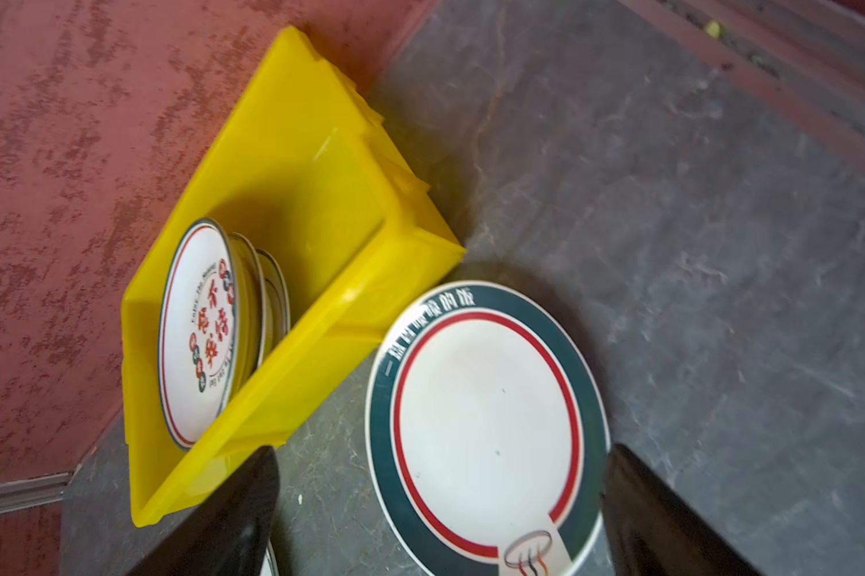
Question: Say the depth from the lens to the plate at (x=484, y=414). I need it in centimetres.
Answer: 26.4 centimetres, roughly.

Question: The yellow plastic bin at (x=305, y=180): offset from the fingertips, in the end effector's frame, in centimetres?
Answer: Go 14.7 centimetres to the left, 3.6 centimetres down and 35.4 centimetres forward.

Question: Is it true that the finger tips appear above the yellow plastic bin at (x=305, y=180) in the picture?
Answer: No.

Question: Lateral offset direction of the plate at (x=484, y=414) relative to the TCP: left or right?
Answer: Right.

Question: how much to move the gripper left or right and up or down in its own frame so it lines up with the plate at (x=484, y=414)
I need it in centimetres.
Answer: In the gripper frame, pointing the fingers straight at the plate at (x=484, y=414) calls for a shift of 3.3 centimetres to the right and 12.2 centimetres down.

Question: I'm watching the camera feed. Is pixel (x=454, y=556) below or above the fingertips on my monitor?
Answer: Pixel (x=454, y=556) appears below the fingertips in the photo.

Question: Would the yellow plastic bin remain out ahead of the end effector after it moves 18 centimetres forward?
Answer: Yes

